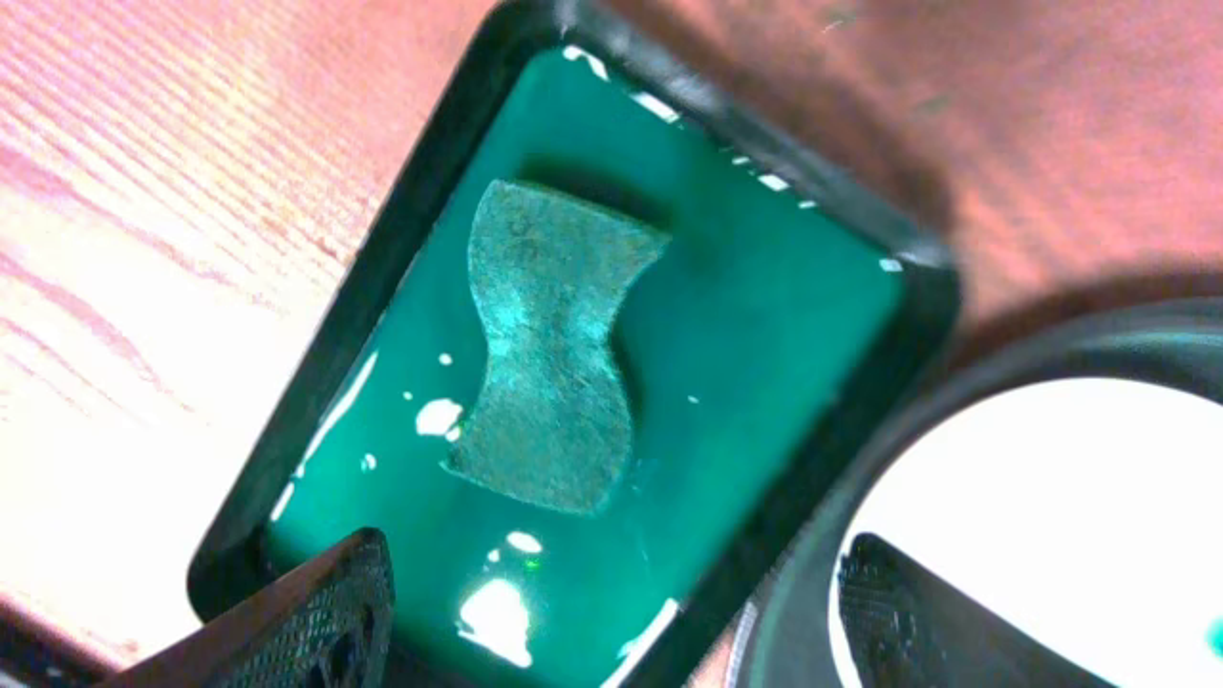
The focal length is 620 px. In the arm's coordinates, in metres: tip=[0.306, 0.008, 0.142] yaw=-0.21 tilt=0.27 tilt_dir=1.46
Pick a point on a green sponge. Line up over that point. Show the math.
Green sponge: pixel (558, 251)
Spot straight below the gripper: (623, 355)
Offset right in the picture ≈ -0.022 m
Offset up in the picture ≈ 0.042 m
Picture right, in the arm's axes = (cos(yaw), sin(yaw)) = (cos(-0.21), sin(-0.21)) = (0.978, -0.208)
Picture up, in the arm's axes = (-sin(yaw), cos(yaw)) = (0.208, 0.978)
Move = offset right * picture right + offset up * picture up = -0.022 * (0.978, -0.208) + 0.042 * (0.208, 0.978) = (-0.013, 0.046) m
Goal = tip + move = (0.306, 0.008) + (-0.013, 0.046) = (0.293, 0.054) m
Length of the move = sqrt((-0.013)^2 + 0.046^2) = 0.048 m
Lined up before moving (within 0.02 m)? 0.048 >= 0.02, so no
